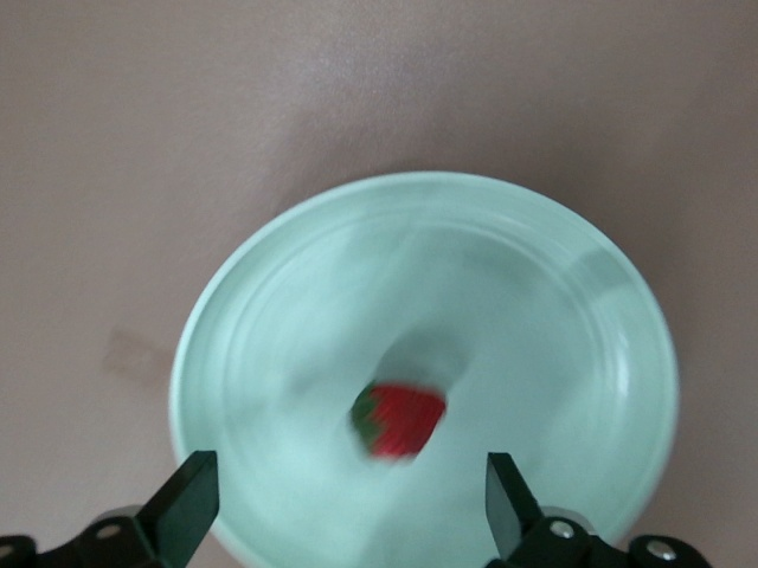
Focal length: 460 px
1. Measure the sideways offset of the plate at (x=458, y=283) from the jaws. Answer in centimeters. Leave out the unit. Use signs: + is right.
+4.1
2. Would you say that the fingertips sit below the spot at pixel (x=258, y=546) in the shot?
no
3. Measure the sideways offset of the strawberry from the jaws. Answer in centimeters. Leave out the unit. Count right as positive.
+1.5
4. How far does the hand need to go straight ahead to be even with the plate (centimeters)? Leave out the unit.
2.9
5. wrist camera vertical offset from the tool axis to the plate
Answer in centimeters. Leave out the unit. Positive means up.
+6.2
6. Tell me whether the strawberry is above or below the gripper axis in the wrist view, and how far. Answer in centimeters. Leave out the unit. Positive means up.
+1.3
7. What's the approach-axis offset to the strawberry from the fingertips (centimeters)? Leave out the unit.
1.1
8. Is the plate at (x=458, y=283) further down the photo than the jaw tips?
no
